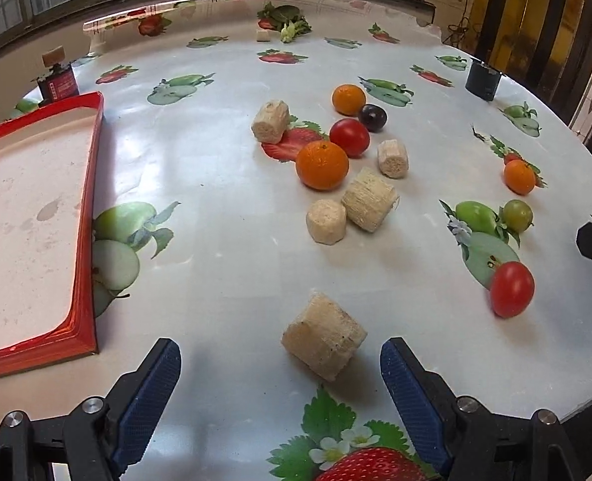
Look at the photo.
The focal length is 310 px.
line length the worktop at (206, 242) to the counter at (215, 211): 2.6 cm
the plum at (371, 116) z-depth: 26.6 cm
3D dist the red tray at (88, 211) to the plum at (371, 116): 24.7 cm
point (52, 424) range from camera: 5.4 cm
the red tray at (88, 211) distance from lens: 16.3 cm
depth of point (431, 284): 17.2 cm
